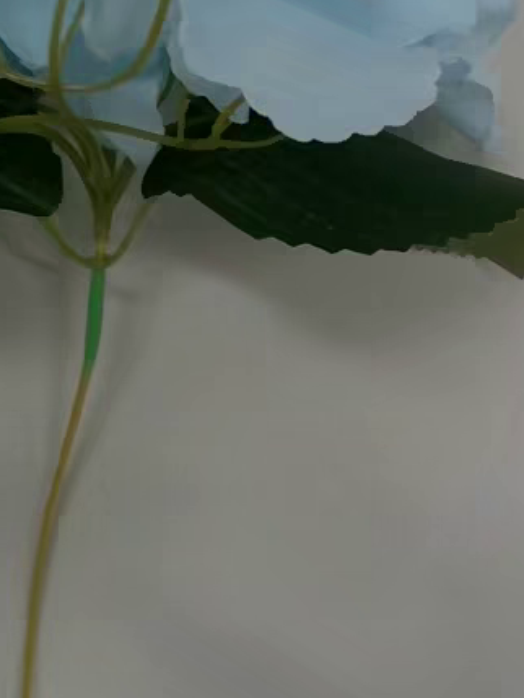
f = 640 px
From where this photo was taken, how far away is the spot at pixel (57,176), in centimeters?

Its depth is about 15.8 cm.

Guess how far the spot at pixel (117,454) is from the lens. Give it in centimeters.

Approximately 20.2 cm.

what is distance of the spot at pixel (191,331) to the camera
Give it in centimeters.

It's roughly 19.1 cm from the lens.

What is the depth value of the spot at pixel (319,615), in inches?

Close to 8.5 in.

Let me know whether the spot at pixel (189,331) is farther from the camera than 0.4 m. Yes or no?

no

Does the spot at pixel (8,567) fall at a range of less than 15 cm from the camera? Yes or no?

no

